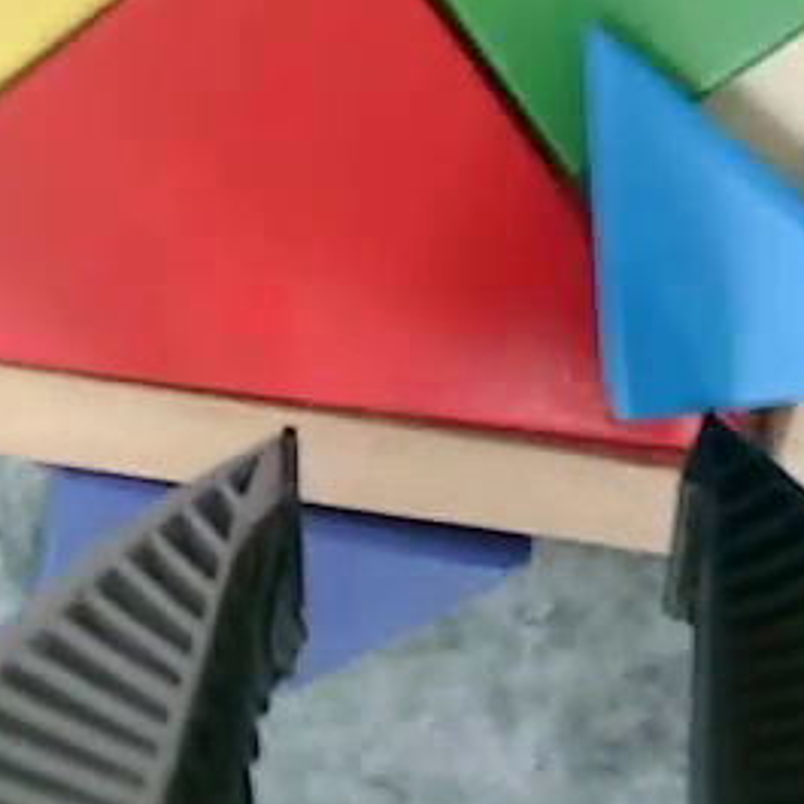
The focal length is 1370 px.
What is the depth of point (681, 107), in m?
0.10
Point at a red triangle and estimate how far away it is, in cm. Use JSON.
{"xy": [265, 186], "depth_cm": 11.2}
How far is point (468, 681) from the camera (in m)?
0.15
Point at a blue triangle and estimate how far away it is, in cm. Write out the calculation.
Position in the image: (744, 301)
Edges: (613, 410), (798, 194)
Apparent span = sqrt((798 - 613)^2 + (410 - 194)^2) = 284 px
Real span: about 2.4 cm
Depth = focal length * real span / apparent span = 1370 * 2.4 / 284 = 11.6 cm
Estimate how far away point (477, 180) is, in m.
0.11
